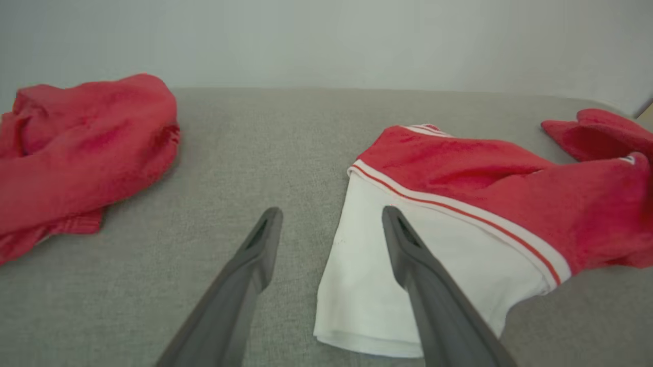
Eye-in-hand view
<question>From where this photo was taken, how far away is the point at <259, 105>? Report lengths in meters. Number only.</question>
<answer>0.301</answer>
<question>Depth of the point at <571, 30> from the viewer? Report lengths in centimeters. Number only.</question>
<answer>64.1</answer>
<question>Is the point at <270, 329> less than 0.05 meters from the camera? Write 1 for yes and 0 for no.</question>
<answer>0</answer>
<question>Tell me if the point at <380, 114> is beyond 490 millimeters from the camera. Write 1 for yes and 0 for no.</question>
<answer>0</answer>
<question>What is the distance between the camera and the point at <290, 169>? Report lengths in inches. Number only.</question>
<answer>8.3</answer>
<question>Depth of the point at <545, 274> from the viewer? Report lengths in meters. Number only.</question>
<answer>0.125</answer>
